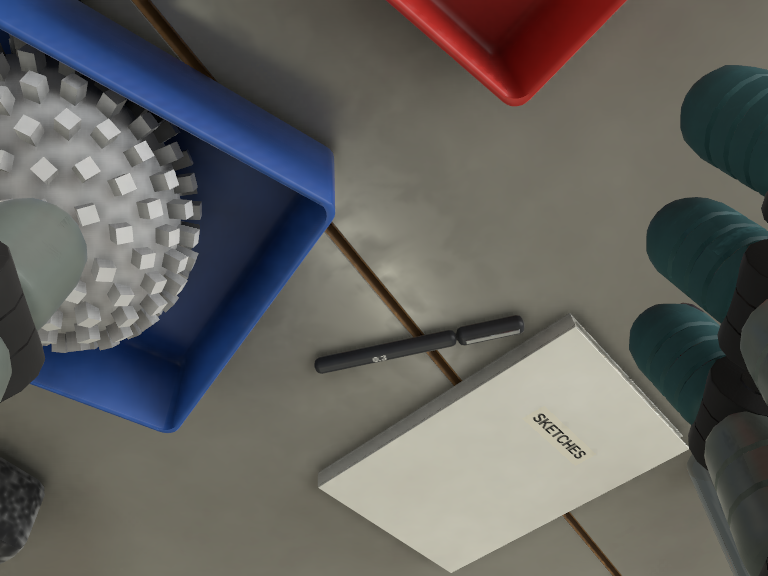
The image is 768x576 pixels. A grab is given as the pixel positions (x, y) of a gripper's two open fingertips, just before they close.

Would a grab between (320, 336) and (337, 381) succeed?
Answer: No

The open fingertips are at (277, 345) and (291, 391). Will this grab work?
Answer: No

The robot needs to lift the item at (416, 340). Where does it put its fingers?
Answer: [[413, 322], [422, 358]]

